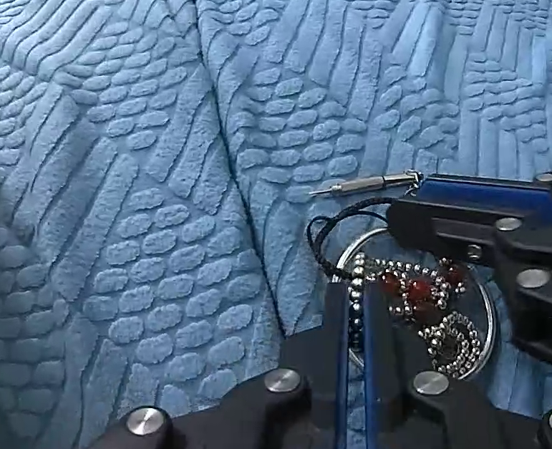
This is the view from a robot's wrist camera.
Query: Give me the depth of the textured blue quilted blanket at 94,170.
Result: 0.162 meters
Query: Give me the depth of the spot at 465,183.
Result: 0.140 meters
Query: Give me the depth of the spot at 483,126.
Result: 0.201 meters
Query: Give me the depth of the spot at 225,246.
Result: 0.153 meters
